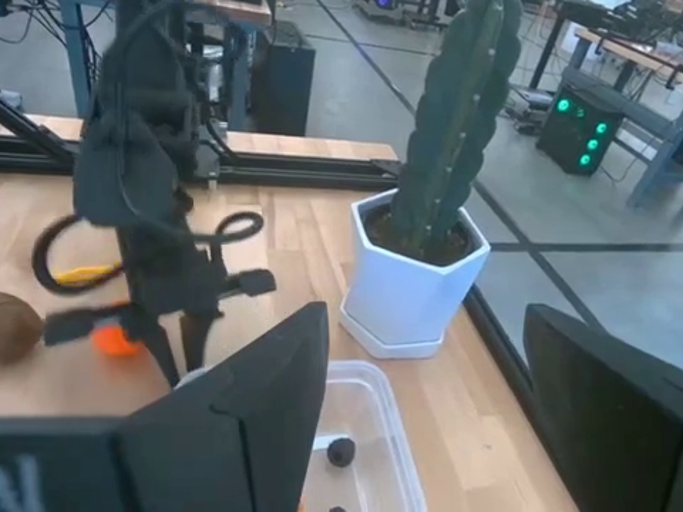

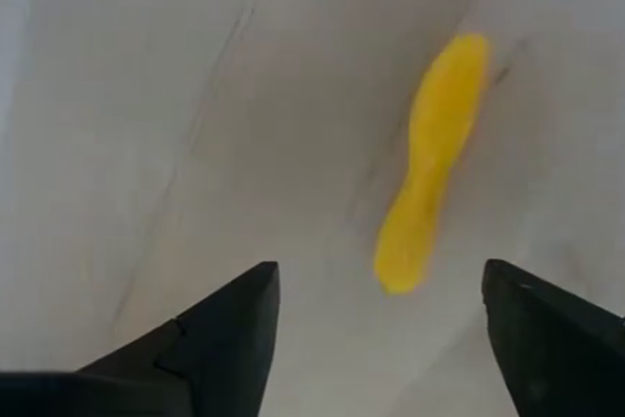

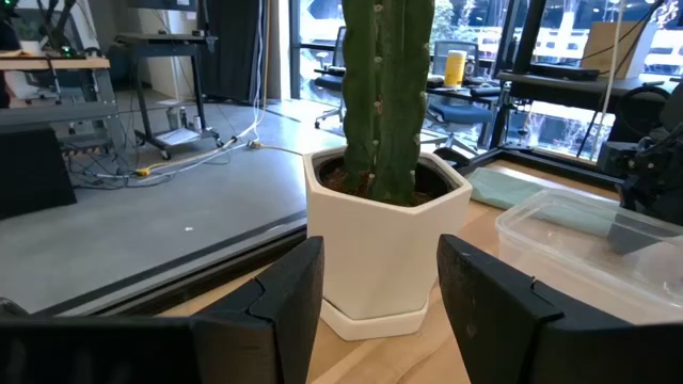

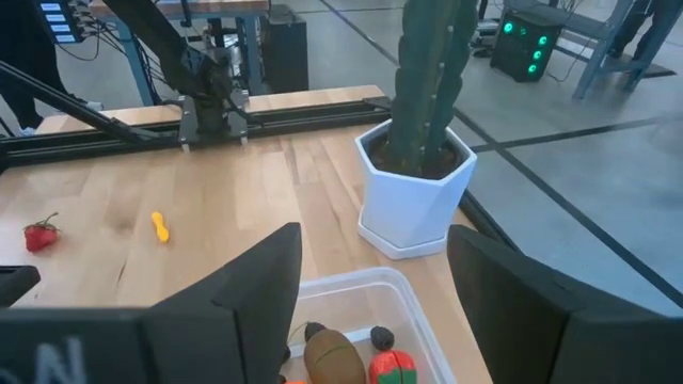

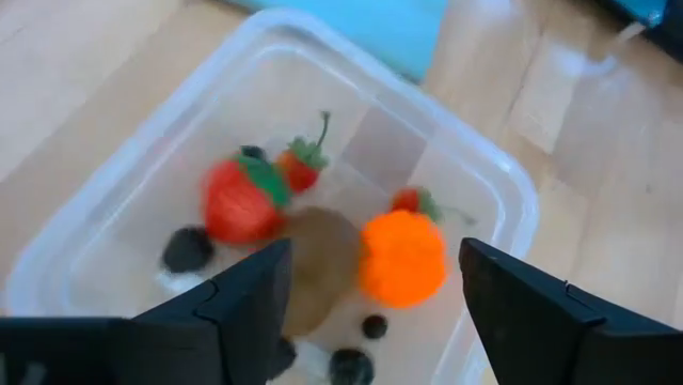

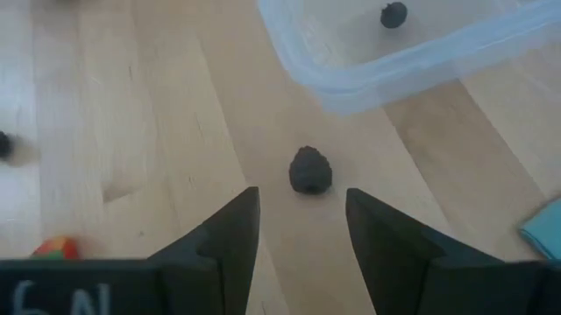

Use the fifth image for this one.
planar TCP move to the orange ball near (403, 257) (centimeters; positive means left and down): [-2, +4]
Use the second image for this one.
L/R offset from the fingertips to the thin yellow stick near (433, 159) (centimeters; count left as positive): -2
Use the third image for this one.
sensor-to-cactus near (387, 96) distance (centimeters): 24
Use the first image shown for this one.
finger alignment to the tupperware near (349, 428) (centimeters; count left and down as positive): [+3, +23]
